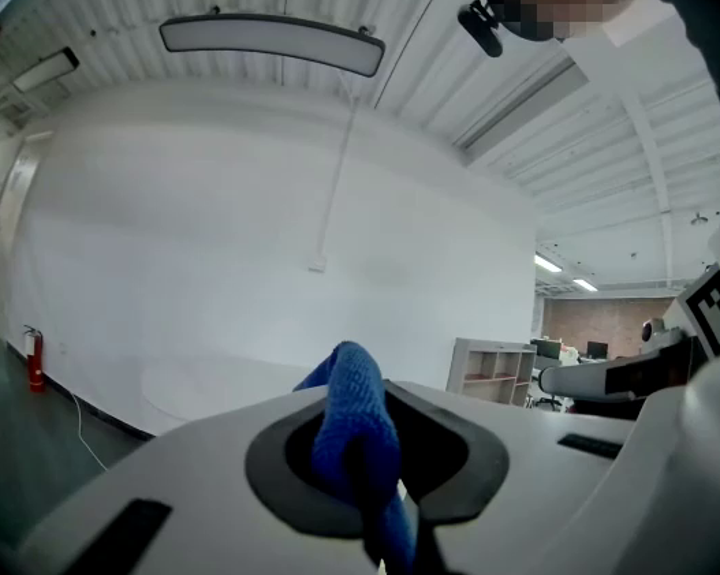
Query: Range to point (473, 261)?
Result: approximately 1.40 m
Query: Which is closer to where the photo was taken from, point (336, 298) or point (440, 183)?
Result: point (336, 298)
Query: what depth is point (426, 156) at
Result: approximately 1.34 m
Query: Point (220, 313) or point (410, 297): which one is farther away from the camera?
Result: point (410, 297)
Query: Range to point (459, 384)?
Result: approximately 1.20 m
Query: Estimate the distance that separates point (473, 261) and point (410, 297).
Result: approximately 0.60 m
